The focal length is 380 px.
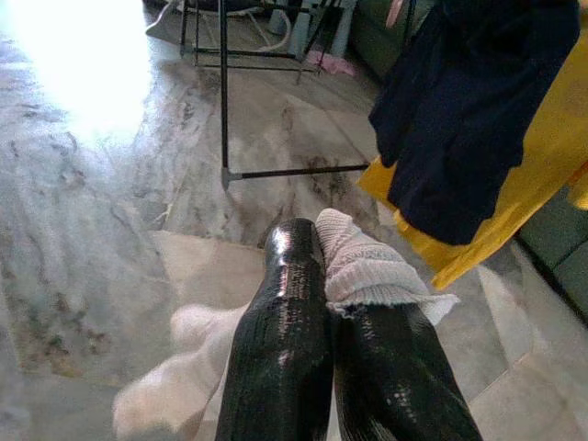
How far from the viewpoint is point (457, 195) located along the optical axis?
0.580 metres

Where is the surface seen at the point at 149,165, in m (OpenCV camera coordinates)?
(-0.430, -0.158, 1.075)

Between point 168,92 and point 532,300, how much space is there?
1.386 metres

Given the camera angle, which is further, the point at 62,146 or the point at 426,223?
the point at 62,146

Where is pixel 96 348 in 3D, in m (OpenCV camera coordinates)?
(-0.394, 0.251, 0.724)

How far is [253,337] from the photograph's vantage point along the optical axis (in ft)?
0.198

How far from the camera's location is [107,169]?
3.376ft

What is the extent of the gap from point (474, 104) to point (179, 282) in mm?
696

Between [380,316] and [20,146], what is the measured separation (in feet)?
4.058

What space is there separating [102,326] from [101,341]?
0.031 m

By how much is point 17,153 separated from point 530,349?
147.4 cm

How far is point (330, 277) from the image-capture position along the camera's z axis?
0.233 ft

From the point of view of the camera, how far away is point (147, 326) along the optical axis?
777 millimetres

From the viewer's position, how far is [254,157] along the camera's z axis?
121.3cm

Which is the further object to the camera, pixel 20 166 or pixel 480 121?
pixel 20 166

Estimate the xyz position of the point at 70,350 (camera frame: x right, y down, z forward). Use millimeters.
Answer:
(-437, 250, 711)

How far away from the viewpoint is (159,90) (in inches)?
52.26

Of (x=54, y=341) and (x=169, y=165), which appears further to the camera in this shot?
(x=169, y=165)

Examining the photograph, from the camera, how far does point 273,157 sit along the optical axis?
1238mm

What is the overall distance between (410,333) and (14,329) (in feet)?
2.894

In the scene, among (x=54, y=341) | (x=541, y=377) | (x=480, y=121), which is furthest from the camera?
(x=541, y=377)

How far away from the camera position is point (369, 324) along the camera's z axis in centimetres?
6.0

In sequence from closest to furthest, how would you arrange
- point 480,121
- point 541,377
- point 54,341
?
point 480,121 → point 54,341 → point 541,377
